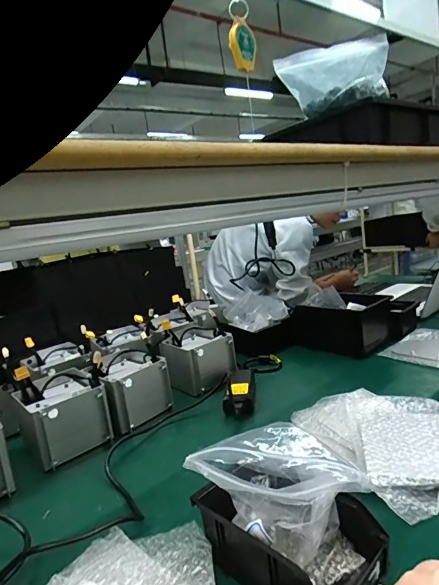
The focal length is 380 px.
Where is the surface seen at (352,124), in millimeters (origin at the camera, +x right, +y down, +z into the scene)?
(230, -291, 664)

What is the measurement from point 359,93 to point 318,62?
0.086m

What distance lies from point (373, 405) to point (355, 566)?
1.010ft

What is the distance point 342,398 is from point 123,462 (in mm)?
386

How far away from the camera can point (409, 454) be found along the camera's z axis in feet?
1.664

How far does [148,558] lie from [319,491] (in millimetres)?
207

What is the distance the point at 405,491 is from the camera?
470 millimetres

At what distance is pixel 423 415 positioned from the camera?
1.919ft

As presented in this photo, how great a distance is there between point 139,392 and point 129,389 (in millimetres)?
24

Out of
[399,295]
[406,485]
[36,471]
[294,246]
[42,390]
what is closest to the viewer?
[406,485]

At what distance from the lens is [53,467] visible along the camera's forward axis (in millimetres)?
625

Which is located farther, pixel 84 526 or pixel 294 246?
pixel 294 246

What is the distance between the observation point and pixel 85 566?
42.0 cm

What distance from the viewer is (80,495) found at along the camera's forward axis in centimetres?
56.2

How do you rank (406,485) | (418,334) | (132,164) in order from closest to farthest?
(132,164), (406,485), (418,334)

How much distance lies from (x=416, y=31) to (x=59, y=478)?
153.4 centimetres

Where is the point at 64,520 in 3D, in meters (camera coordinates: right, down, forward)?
(-0.208, 0.306, 0.516)

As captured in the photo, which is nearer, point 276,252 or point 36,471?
point 36,471

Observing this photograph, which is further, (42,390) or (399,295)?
(399,295)

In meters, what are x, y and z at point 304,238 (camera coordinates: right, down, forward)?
(0.299, -0.190, 1.352)

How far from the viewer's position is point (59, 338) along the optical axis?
1224 mm

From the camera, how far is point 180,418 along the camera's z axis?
749 millimetres

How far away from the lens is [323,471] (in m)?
0.351
